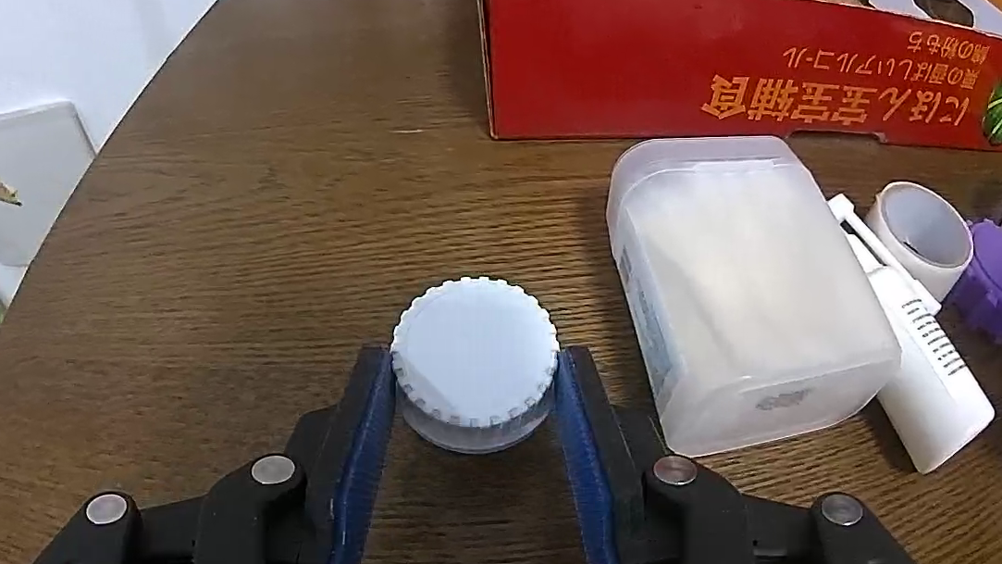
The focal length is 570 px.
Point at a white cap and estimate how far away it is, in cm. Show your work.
Location: (474, 347)
Edges: (474, 278), (474, 452)
Size in pixels = 452 − 278 = 174 px
Physical size ≈ 3.9 cm
Distance = focal length × physical size ÷ size in pixels = 570 × 3.9 ÷ 174 = 12.8 cm
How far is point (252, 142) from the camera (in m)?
0.242
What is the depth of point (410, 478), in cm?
13.2
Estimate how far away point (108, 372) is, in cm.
15.5
